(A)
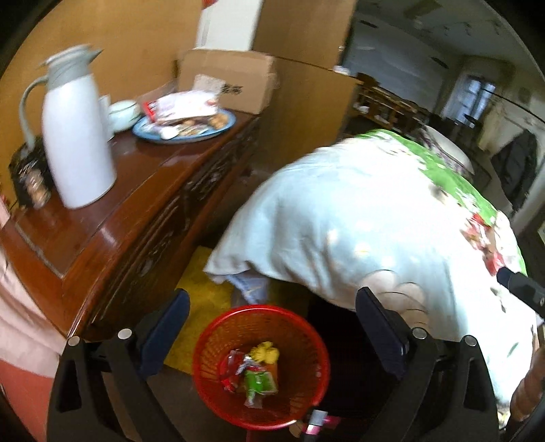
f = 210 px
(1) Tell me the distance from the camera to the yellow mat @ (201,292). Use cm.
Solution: Approx. 50.5 cm
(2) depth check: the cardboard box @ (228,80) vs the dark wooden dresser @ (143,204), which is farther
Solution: The cardboard box
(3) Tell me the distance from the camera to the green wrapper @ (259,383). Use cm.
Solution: Approx. 31.4 cm
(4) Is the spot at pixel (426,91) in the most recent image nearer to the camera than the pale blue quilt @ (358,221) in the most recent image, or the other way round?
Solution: The pale blue quilt @ (358,221) in the most recent image
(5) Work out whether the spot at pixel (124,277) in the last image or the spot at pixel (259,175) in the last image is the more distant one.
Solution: The spot at pixel (259,175) in the last image
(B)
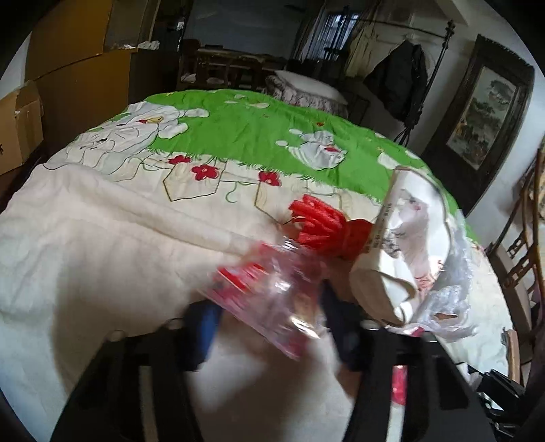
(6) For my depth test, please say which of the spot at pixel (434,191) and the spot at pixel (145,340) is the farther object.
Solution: The spot at pixel (434,191)
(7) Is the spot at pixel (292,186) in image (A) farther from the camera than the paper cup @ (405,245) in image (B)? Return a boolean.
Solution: True
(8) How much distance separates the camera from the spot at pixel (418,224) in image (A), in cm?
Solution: Approx. 27.8 cm
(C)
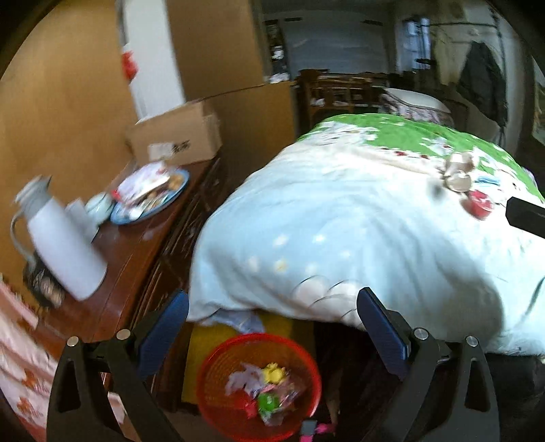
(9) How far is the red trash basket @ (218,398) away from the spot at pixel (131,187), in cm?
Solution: Approx. 63.0 cm
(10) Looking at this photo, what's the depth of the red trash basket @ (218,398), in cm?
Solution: Approx. 29.8 cm
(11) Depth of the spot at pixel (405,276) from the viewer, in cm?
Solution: Approx. 19.1 cm
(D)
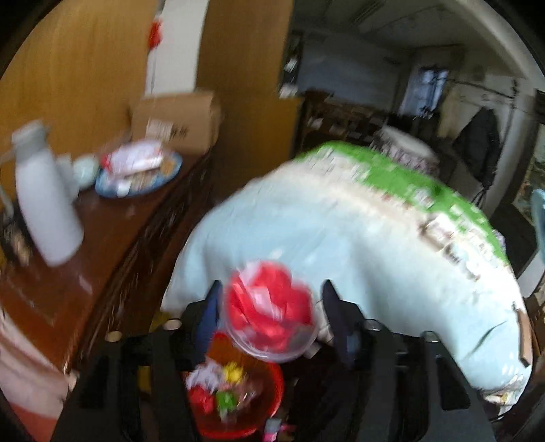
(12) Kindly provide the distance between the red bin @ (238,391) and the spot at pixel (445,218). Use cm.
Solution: Approx. 59.9 cm
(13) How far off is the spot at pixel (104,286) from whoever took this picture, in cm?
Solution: Approx. 30.4 cm
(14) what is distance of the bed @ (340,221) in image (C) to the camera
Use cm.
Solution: Approx. 26.8 cm
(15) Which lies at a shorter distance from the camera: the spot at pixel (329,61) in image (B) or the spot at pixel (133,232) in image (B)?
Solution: The spot at pixel (133,232) in image (B)
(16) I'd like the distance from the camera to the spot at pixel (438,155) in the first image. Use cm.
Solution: Approx. 148.3 cm
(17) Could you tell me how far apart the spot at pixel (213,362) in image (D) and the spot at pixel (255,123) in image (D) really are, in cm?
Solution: Approx. 101.0 cm
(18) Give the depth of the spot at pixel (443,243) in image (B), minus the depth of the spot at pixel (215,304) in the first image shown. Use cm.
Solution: -38.8 cm
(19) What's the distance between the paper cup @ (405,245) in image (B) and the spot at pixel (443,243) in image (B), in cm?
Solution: Approx. 3.9 cm
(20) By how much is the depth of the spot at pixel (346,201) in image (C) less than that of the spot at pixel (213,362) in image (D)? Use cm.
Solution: 7.6 cm
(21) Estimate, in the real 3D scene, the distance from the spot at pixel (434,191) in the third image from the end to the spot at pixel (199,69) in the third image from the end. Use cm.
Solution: Approx. 176.3 cm
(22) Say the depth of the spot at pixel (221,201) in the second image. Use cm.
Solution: Approx. 17.4 cm
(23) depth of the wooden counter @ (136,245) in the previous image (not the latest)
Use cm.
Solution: Approx. 46.3 cm
